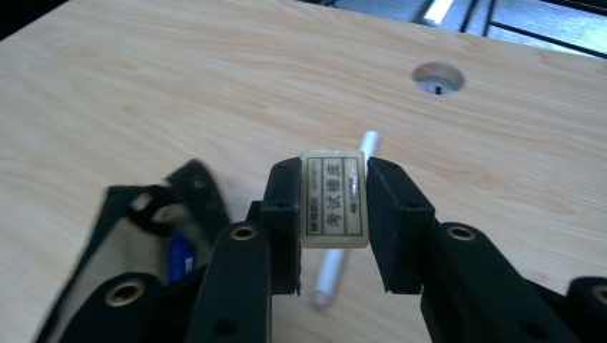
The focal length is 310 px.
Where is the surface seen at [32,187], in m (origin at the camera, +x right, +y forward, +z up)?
(-0.242, 0.276, -0.015)

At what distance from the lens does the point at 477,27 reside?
110.5 centimetres

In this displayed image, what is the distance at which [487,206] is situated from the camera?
22.8 cm

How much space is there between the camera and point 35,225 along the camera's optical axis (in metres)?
0.253

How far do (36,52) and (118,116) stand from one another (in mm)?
205

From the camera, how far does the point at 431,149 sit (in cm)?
26.1

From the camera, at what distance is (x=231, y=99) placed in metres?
0.319

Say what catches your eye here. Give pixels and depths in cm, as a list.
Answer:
- small cream eraser [334, 197]: 9.8 cm

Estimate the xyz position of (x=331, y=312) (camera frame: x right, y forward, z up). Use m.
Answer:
(0.018, 0.197, -0.090)

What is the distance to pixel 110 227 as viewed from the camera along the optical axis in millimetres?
165

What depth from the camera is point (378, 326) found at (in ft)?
0.624

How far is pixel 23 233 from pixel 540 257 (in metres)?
0.386

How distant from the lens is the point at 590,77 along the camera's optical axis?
11.44 inches

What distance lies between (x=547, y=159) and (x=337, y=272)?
19.3 centimetres

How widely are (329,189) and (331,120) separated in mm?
198

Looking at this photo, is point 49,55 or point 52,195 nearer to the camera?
point 52,195

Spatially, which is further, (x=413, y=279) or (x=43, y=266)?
(x=43, y=266)

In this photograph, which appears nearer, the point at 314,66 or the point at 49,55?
the point at 314,66
